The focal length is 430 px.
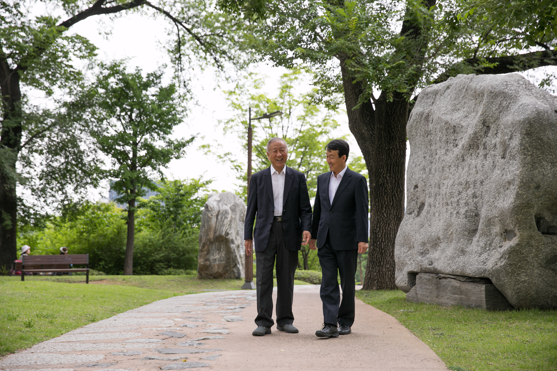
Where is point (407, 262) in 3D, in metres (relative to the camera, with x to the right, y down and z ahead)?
(2.33, 1.40, 7.79)

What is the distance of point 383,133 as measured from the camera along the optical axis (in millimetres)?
11203

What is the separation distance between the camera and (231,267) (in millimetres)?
16734

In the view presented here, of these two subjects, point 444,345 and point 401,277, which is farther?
point 401,277

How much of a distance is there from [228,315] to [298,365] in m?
3.38

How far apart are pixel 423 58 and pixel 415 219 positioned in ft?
13.6

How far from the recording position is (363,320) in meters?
5.99

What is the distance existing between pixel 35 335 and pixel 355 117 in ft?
30.5

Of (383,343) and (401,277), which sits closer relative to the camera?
(383,343)

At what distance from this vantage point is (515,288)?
582cm

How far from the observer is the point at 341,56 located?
33.6 ft

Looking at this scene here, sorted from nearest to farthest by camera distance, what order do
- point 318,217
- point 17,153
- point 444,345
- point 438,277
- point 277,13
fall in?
1. point 444,345
2. point 318,217
3. point 438,277
4. point 277,13
5. point 17,153

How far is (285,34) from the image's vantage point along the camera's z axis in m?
10.4

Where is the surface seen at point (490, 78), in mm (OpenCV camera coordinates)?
(3273, -1647, 6656)

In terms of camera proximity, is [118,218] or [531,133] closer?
[531,133]

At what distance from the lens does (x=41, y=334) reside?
4746 millimetres

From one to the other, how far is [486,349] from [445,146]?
13.6ft

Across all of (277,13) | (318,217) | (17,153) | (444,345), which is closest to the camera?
(444,345)

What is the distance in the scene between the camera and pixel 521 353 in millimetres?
3861

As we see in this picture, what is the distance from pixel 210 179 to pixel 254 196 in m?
23.3

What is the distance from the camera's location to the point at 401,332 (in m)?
5.00

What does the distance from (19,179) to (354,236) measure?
14.0 metres

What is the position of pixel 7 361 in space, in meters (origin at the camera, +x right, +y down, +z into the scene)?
(-2.24, 1.46, 3.57)
